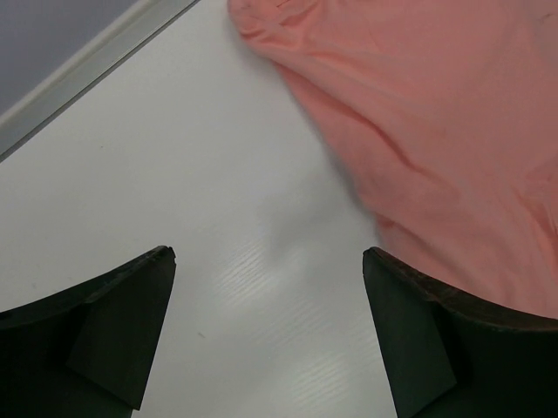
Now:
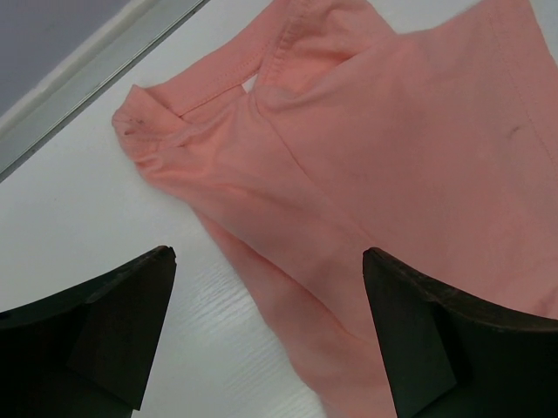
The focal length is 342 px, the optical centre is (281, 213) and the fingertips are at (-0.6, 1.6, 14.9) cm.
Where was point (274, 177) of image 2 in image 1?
[354, 48]
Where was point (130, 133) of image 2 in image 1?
[245, 8]
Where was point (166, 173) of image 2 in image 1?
[268, 43]
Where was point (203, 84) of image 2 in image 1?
out of view
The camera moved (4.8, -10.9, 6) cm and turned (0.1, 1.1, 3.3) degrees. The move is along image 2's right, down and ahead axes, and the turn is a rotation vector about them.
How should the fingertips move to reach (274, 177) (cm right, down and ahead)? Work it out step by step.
Match in image 1: (354, 48)
Lens distortion: small
Corrected for the turn = (354, 48) rotated by (-0.1, -1.1, -3.3) degrees = (338, 46)
Shift in y = 46 - 177 = -131 px
Pixels from centre = 46 - 213 = -167 px
Depth = (focal length * move down - pixels from centre * move ahead) / shift = (342 * (-10.9) - (-167) * 6) / (-131) = (-3727.8 - (-1002)) / (-131) = -2725.8 / (-131) = 20.8 cm
Right of the camera = (x - centre x) * depth / focal length = (274 - 281) * 20.8 / 342 = -0.4 cm
Down from the camera = (y - centre y) * depth / focal length = (177 - 213) * 20.8 / 342 = -2.2 cm
From the fingertips = (right, down, depth) - fingertips = (-0.4, -2.2, 20.8) - (-0.6, 1.6, 14.9) = (0.2, -3.8, 5.9) cm
Is that point where the fingertips would close? no
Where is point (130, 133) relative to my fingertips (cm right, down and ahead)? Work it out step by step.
Match in image 1: (245, 8)
Lens distortion: small
Corrected for the turn = (245, 8) rotated by (-0.1, -1.1, -3.3) degrees = (227, 11)
Shift in y = 11 - 133 = -122 px
Pixels from centre = 11 - 213 = -202 px
Depth = (focal length * move down - pixels from centre * move ahead) / shift = (342 * (-10.9) - (-202) * 6) / (-122) = (-3727.8 - (-1212)) / (-122) = -2515.8 / (-122) = 20.6 cm
Right of the camera = (x - centre x) * depth / focal length = (130 - 281) * 20.6 / 342 = -9.1 cm
Down from the camera = (y - centre y) * depth / focal length = (133 - 213) * 20.6 / 342 = -4.8 cm
From the fingertips = (right, down, depth) - fingertips = (-9.1, -4.8, 20.6) - (-0.6, 1.6, 14.9) = (-8.5, -6.4, 5.7) cm
Is that point where the fingertips would close? no
